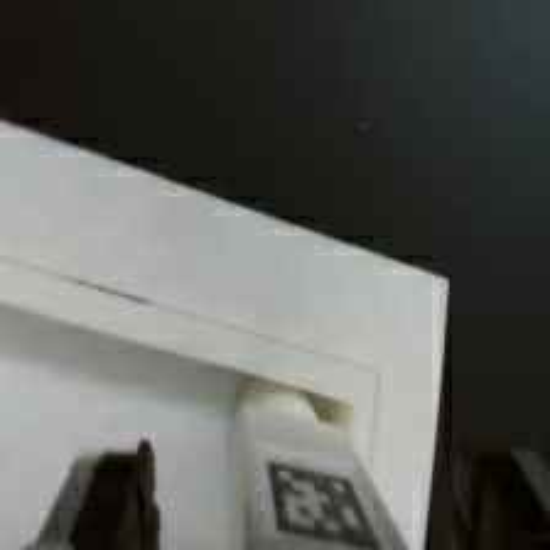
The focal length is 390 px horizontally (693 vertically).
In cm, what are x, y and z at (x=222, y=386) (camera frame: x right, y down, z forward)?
(-2.0, 2.3, 13.8)

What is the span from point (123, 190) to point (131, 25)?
4.3cm

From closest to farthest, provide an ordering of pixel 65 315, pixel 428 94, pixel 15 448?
pixel 65 315 < pixel 15 448 < pixel 428 94

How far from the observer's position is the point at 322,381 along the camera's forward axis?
0.118 meters

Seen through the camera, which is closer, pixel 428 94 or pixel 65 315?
pixel 65 315

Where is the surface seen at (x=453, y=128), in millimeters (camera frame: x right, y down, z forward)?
(68, -31, 152)

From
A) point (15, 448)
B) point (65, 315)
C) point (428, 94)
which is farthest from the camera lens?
point (428, 94)

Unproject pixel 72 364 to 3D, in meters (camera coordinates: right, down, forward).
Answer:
(-0.069, 0.018, 0.131)

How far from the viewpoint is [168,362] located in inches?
5.32

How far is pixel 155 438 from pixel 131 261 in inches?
1.72

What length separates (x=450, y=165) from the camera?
152 millimetres

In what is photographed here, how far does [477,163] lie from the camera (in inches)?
6.05

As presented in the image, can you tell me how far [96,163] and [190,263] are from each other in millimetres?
29

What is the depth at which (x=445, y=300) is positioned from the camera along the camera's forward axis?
0.124 metres

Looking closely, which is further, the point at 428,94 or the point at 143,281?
the point at 428,94

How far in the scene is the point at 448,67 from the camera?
0.151 metres

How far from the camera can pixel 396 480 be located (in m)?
0.122

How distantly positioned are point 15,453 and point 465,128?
0.573 ft

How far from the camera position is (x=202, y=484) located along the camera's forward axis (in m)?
0.138

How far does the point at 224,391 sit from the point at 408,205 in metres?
0.080

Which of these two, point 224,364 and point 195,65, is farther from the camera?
point 195,65

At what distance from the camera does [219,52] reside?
0.137m
